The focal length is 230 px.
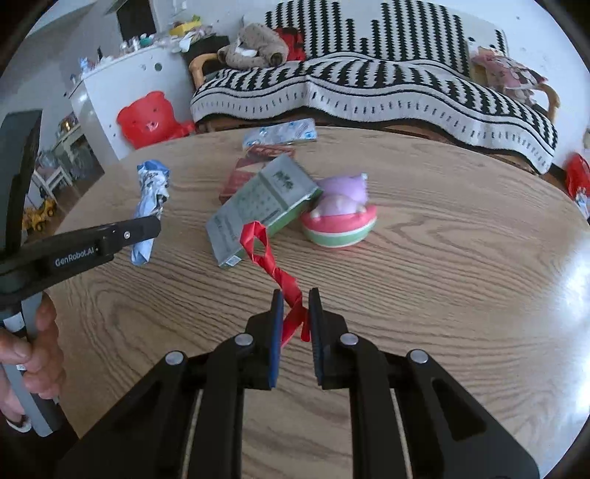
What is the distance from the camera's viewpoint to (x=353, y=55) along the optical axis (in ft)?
2.82

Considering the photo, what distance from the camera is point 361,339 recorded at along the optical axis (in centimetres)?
7.8

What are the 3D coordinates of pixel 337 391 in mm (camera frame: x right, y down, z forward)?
(26, 94, 117)

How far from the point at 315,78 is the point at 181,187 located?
66.0 cm

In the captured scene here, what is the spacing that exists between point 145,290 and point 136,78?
1476mm

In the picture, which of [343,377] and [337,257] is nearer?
[343,377]

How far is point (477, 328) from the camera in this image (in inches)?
4.74

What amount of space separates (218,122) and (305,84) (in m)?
0.46

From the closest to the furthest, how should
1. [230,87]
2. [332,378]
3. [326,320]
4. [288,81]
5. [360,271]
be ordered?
[332,378], [326,320], [360,271], [288,81], [230,87]

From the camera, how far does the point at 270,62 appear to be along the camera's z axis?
0.78 m

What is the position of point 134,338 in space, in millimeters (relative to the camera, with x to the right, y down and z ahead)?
(-146, 88, 153)

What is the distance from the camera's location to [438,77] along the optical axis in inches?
21.19

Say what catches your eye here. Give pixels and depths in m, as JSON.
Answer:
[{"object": "watermelon-shaped toy", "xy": [341, 217], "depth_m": 0.160}, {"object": "twisted red ribbon", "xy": [271, 262], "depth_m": 0.137}]

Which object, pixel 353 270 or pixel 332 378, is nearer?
pixel 332 378

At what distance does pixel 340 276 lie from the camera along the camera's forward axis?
0.17 m

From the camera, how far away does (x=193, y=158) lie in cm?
35.0

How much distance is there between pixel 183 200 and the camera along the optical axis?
0.27m

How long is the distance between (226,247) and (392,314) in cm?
14.2
